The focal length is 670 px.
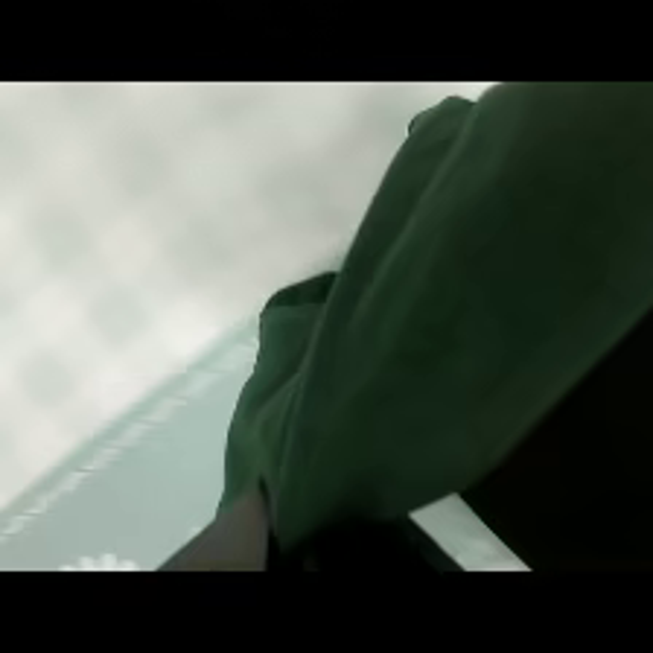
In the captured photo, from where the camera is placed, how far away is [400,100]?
45.3cm

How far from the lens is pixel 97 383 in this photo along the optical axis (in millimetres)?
550

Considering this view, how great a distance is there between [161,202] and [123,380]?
146 millimetres

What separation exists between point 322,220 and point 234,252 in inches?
2.79

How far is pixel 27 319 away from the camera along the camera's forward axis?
55.3cm

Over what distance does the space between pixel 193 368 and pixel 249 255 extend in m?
0.101

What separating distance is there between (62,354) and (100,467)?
10.1 centimetres

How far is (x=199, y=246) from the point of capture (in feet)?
1.668

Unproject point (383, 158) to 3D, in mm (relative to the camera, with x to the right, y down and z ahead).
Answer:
(69, -142, 464)

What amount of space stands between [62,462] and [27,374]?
0.263 ft

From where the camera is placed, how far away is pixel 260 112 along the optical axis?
476 mm

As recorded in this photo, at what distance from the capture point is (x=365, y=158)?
466mm

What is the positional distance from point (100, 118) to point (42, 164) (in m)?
0.060

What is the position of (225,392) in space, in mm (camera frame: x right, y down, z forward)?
(-45, 23, 527)

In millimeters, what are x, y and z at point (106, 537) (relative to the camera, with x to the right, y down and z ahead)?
(-154, 152, 581)

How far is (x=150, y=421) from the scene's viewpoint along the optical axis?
0.547 m

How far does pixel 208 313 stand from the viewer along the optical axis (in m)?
0.517

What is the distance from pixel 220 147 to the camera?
19.23 inches
